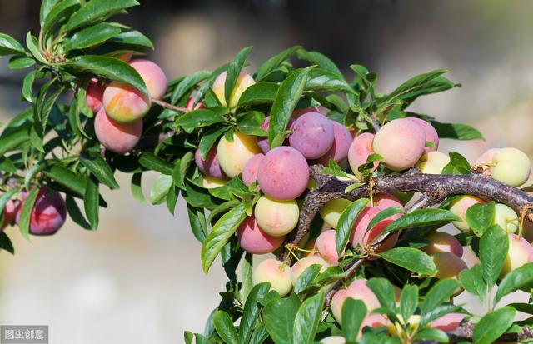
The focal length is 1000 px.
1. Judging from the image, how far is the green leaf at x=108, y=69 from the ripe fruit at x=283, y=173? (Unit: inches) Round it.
6in
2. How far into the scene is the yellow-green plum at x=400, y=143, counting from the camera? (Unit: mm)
615mm
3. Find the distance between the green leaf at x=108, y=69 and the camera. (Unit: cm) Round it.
70cm
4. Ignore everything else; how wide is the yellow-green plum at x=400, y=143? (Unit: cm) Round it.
3cm
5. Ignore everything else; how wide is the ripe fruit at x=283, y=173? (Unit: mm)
34mm
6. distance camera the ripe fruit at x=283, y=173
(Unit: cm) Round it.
61cm
